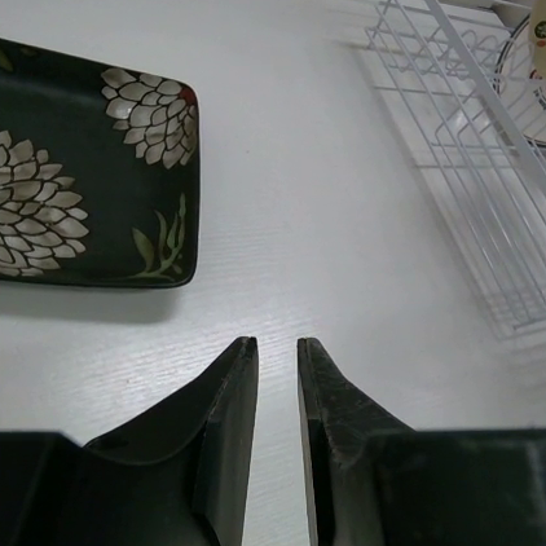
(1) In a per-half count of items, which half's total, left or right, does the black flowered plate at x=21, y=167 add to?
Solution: left
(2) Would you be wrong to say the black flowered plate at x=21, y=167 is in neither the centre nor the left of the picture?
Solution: yes
